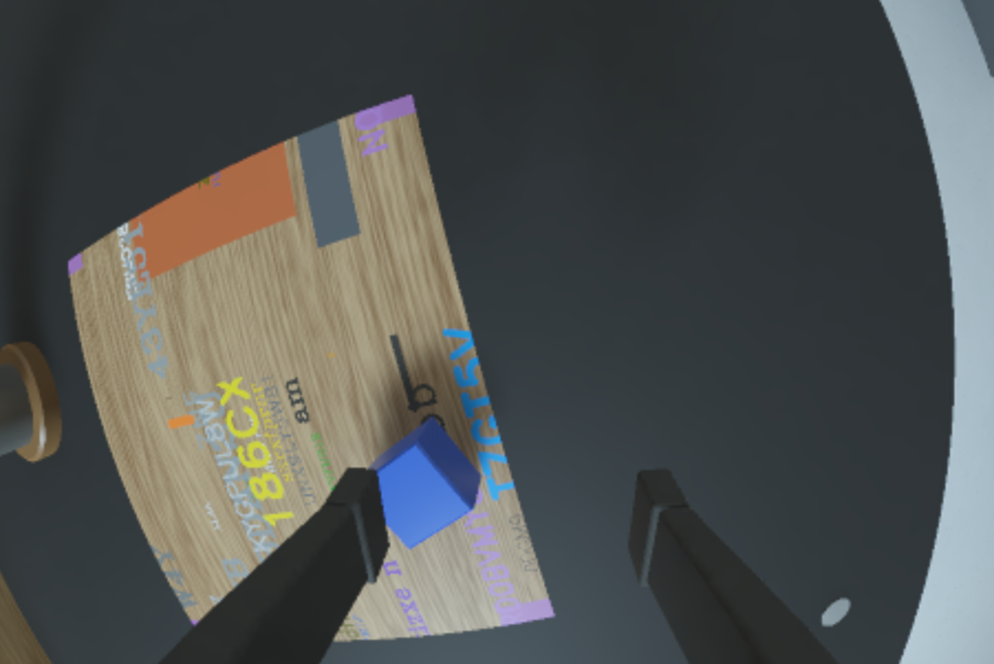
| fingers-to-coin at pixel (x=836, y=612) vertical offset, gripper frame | 0.161 meters down. |
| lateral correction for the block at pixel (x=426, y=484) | 0.034 meters to the left. |
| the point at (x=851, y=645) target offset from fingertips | 0.249 meters to the right / 0.207 meters down / 0.065 meters forward. |
